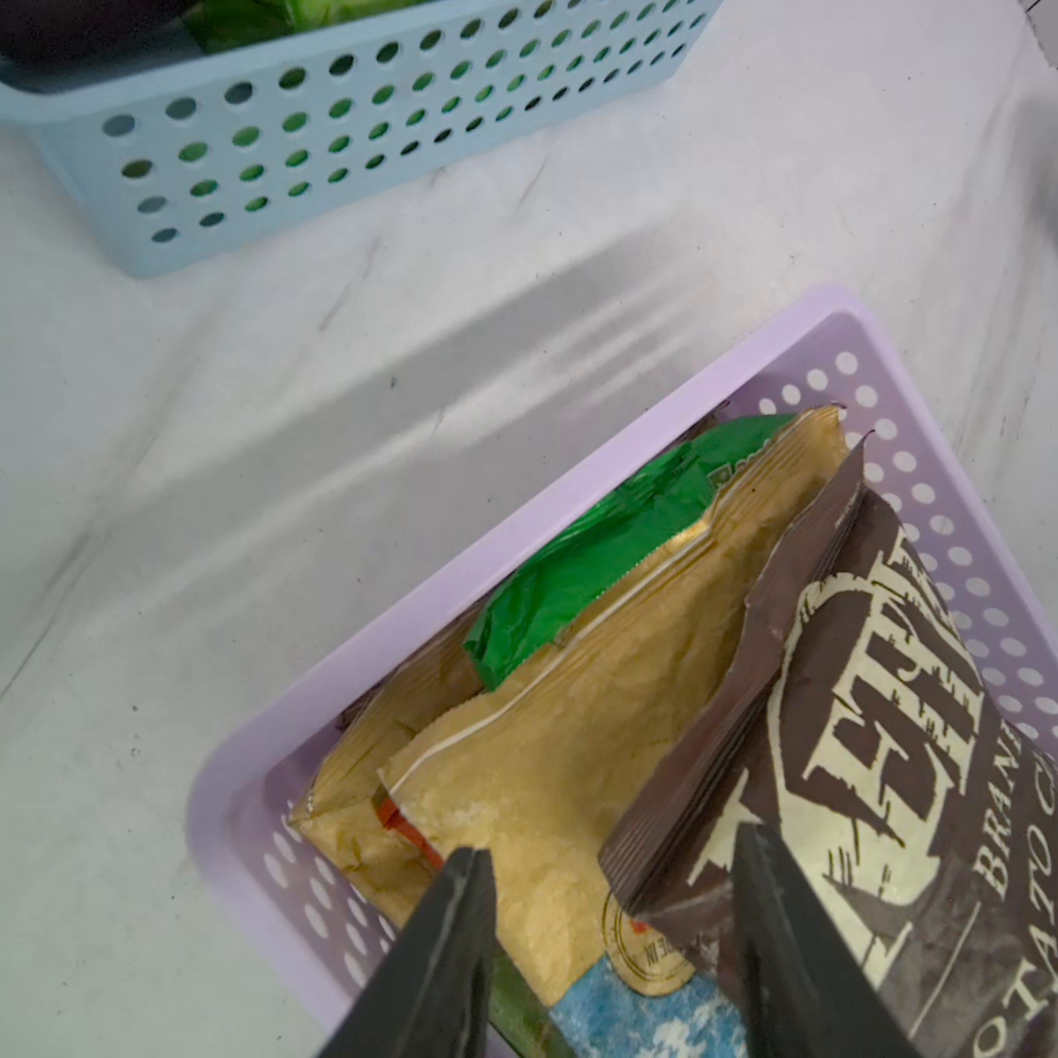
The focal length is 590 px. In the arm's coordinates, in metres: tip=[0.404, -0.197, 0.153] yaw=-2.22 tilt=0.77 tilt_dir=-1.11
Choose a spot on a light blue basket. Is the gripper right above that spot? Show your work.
Light blue basket: at (200, 150)
Spot straight below the gripper: (499, 802)
Gap right in the picture ≈ -0.082 m
Gap up in the picture ≈ 0.159 m
Picture right, in the arm's axes = (cos(yaw), sin(yaw)) = (cos(-2.22), sin(-2.22)) = (-0.605, -0.797)
Picture up, in the arm's axes = (-sin(yaw), cos(yaw)) = (0.797, -0.605)
Move = gap right × picture right + gap up × picture up = -0.082 × (-0.605, -0.797) + 0.159 × (0.797, -0.605) = (0.176, -0.031) m
Goal = tip + move = (0.404, -0.197) + (0.176, -0.031) = (0.580, -0.228) m
Distance to move = √(0.176² + (-0.031)²) = 0.179 m
Lined up (within 0.02 m)? 0.179 ≥ 0.02, so no
